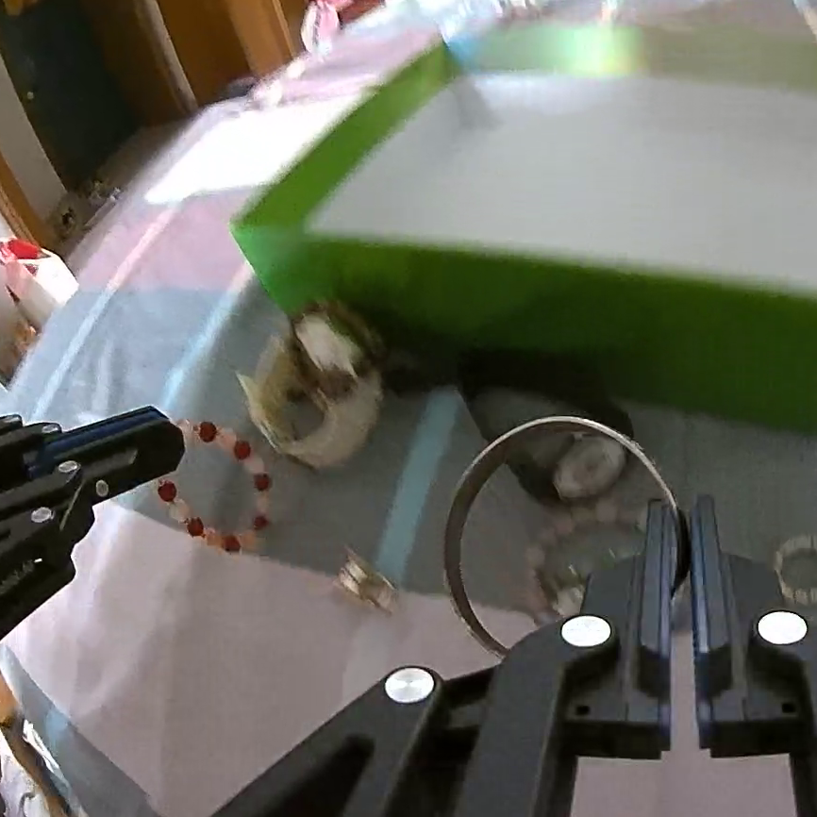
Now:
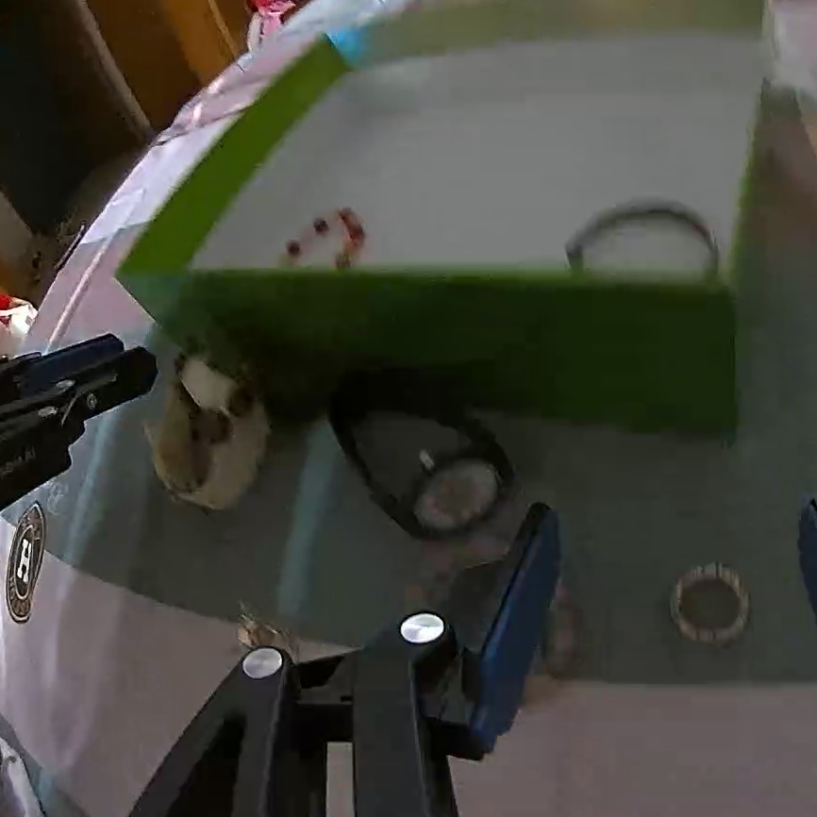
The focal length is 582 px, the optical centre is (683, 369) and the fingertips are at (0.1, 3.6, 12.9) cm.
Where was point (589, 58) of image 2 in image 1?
[694, 98]
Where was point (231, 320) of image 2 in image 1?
[352, 285]
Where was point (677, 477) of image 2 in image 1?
[778, 466]
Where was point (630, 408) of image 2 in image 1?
[741, 404]
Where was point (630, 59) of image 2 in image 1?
[733, 105]
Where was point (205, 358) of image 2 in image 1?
[324, 318]
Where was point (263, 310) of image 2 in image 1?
[388, 280]
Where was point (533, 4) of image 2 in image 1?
[650, 42]
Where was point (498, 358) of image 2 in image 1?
[622, 348]
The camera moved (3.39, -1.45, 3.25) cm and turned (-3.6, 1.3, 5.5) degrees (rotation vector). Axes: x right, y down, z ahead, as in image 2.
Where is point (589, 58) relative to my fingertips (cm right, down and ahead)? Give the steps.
In image 1: (694, 98)
Lens distortion: too large to triangulate
Depth by eye ≈ 27.5 cm
Right of the camera ≈ -5.0 cm
Down from the camera ≈ -16.6 cm
Offset = (right, down, depth) − fingertips = (-5.0, -16.6, 27.5) − (0.1, 3.6, 12.9) = (-5.1, -20.2, 14.6) cm
Between the fingers? no
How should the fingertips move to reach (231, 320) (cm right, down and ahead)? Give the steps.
In image 1: (352, 285)
Lens distortion: too large to triangulate
Depth by eye ≈ 16.9 cm
Right of the camera ≈ -17.0 cm
Down from the camera ≈ -1.8 cm
Offset = (right, down, depth) − fingertips = (-17.0, -1.8, 16.9) − (0.1, 3.6, 12.9) = (-17.1, -5.4, 4.0) cm
Between the fingers? no
